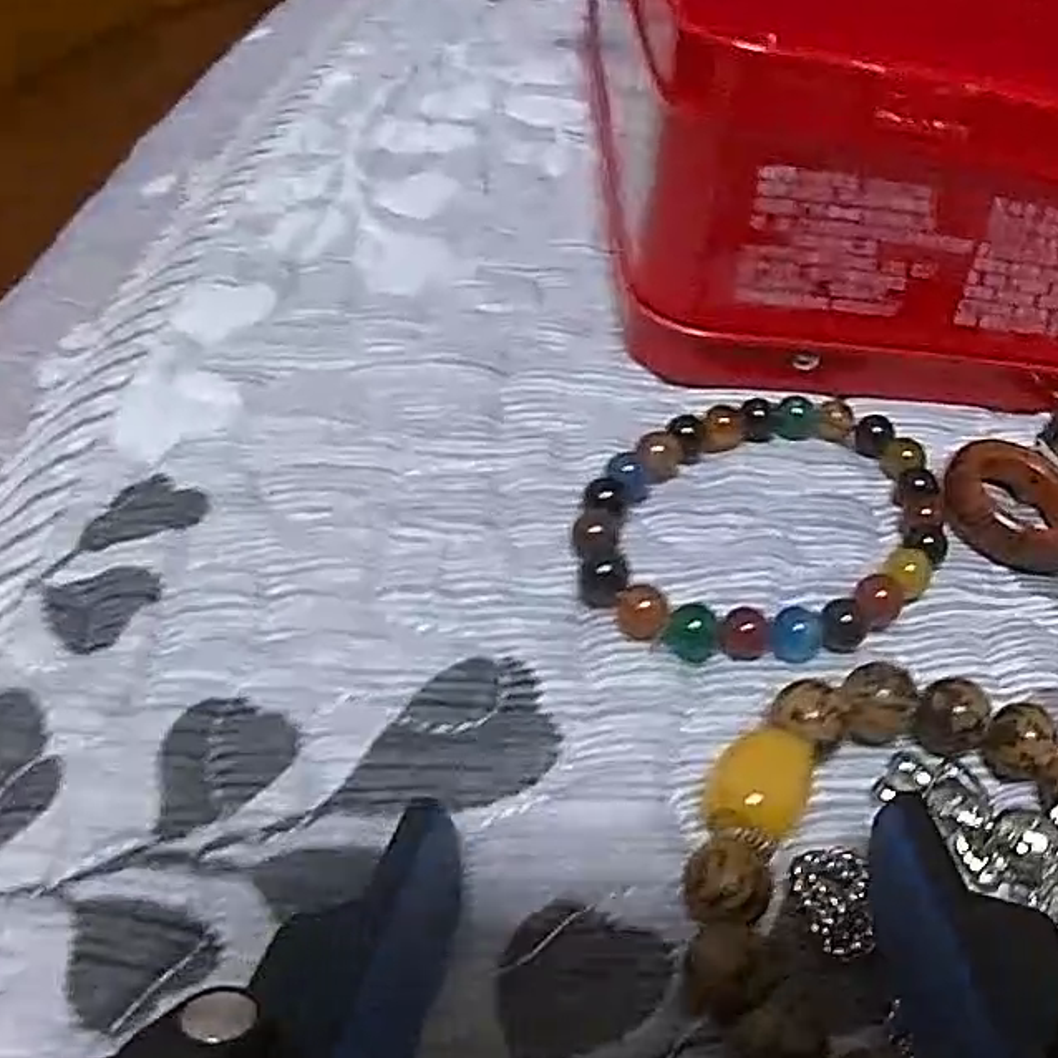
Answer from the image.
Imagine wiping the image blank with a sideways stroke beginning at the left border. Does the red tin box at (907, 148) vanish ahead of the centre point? no
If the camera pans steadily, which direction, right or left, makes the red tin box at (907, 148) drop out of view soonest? left
